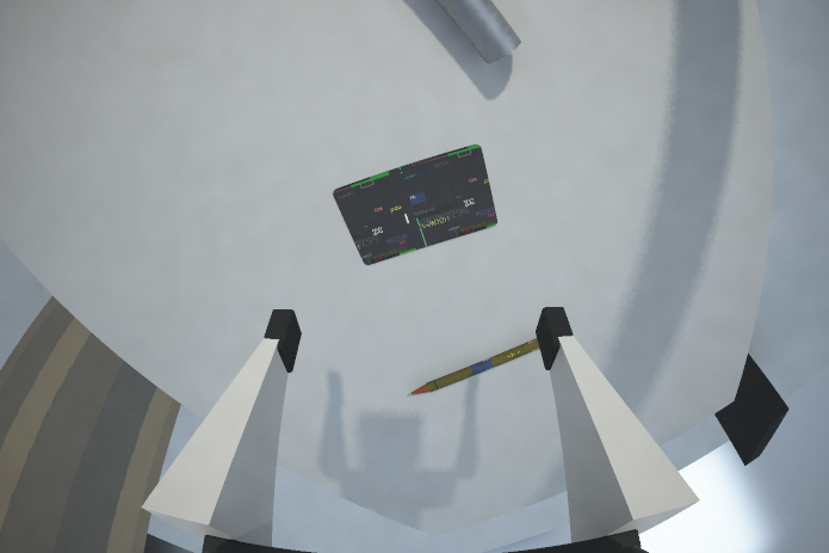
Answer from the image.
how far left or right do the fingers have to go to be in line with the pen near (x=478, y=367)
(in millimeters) 46 mm right, more or less.
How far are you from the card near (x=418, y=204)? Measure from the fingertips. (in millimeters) approx 98 mm
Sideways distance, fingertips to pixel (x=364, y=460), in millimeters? Roughly 63 mm left for pixel (x=364, y=460).
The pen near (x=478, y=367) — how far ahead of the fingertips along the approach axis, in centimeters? Roughly 8.3 cm.
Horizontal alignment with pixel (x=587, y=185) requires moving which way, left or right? It's right for pixel (x=587, y=185).
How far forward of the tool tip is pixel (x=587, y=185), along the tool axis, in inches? Close to 4.4 in.
